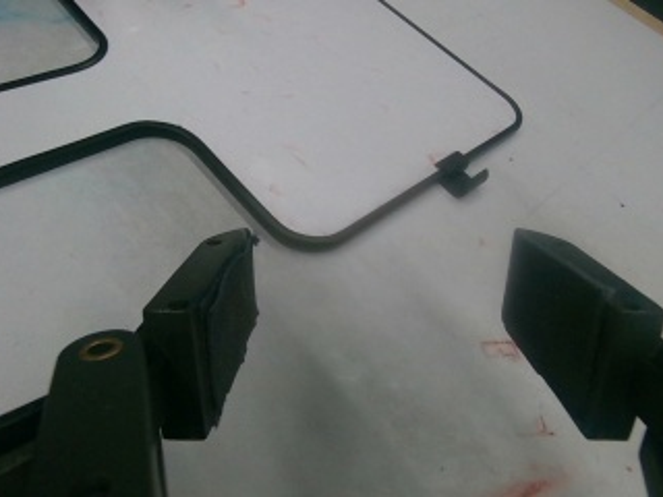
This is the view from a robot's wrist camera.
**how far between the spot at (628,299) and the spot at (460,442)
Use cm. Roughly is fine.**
About 8 centimetres

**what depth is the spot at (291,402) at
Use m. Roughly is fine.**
About 0.13 metres

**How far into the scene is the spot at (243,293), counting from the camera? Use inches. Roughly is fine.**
About 4 inches

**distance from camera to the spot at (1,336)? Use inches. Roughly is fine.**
About 5 inches

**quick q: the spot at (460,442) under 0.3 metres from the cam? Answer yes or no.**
Yes

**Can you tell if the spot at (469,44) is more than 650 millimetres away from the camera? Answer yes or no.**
No

